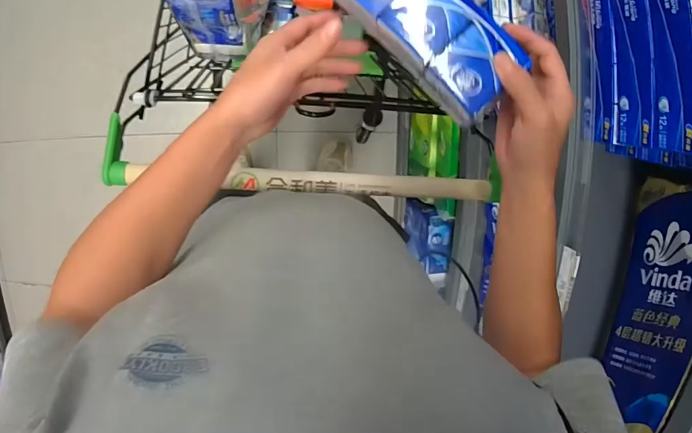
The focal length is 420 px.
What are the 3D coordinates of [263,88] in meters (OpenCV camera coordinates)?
(-0.064, -0.101, 0.315)

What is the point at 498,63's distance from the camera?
0.300 m

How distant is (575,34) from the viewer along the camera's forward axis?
527 millimetres

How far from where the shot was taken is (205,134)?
1.043ft

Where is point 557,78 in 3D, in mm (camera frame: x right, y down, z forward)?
(178, -108, 299)

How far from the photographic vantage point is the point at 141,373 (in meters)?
0.197

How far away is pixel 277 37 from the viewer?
1.114ft

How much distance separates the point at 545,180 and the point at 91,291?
15.19 inches

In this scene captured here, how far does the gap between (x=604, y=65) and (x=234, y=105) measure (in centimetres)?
50.6

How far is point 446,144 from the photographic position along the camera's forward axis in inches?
43.01

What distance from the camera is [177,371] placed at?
20.2 cm

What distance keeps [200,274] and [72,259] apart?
4.54 inches

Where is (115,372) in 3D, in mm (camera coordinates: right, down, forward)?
(-125, 90, 196)

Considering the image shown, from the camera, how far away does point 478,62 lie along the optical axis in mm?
314

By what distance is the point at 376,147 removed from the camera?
4.759ft
